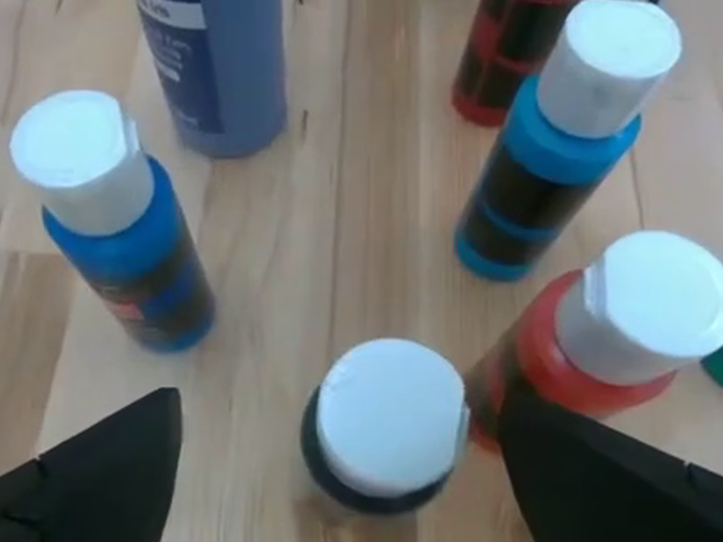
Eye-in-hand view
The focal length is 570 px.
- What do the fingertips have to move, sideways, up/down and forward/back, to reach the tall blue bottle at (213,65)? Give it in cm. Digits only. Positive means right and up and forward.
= [-4.1, +6.9, +11.2]
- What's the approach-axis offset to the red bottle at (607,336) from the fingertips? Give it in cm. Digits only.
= 0.6
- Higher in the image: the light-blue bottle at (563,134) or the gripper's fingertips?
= the light-blue bottle at (563,134)
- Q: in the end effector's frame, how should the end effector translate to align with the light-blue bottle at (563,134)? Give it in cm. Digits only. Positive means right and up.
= [+5.7, +4.9]
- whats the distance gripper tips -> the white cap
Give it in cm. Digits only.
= 1.0
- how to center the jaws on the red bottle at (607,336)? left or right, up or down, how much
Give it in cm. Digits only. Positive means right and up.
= [+4.9, +1.4]
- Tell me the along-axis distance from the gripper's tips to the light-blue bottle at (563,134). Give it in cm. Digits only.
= 5.8
